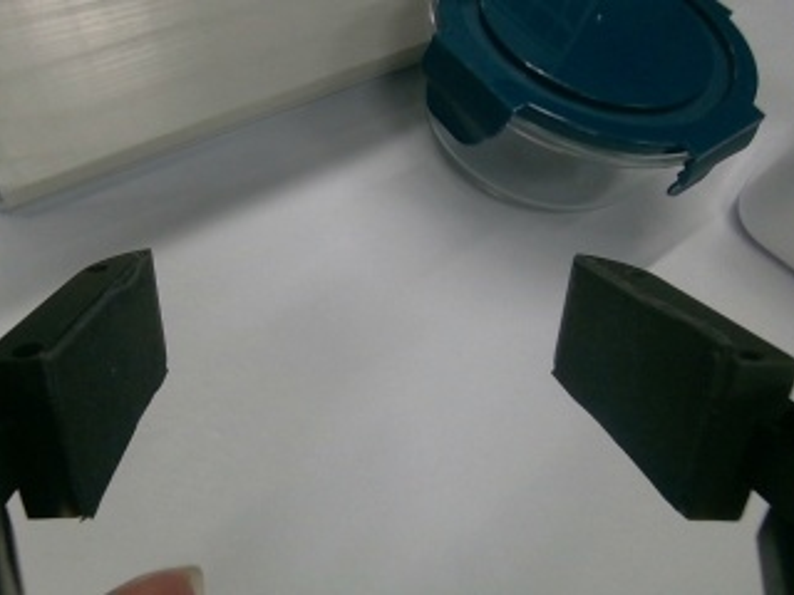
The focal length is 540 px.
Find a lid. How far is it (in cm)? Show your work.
Position in the image: (626, 73)
Opposite edges: (428, 96), (753, 96)
Apparent span = 753 - 428 = 325 px
Actual span ≈ 13.8 cm
Distance from the camera = focal length × actual span / apparent span = 540 × 13.8 / 325 = 22.9 cm
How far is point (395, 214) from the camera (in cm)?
26.2
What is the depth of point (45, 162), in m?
0.23
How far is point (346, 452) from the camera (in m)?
0.20
